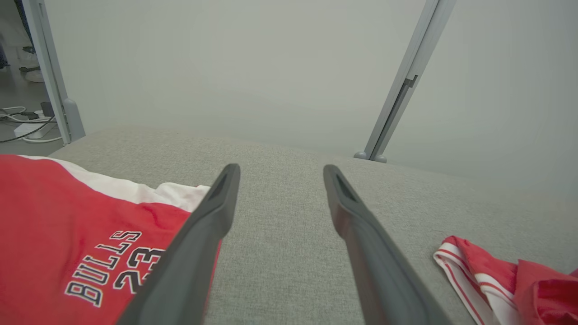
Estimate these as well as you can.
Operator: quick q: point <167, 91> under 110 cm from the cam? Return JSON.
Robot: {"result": true}
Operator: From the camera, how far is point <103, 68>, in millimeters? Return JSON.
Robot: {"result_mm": 619}
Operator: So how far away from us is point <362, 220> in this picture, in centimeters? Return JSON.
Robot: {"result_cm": 7.4}
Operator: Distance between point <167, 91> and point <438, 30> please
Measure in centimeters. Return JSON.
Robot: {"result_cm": 75.5}
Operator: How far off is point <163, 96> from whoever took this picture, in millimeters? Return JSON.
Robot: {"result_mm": 655}
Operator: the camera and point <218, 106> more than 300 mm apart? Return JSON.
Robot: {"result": true}
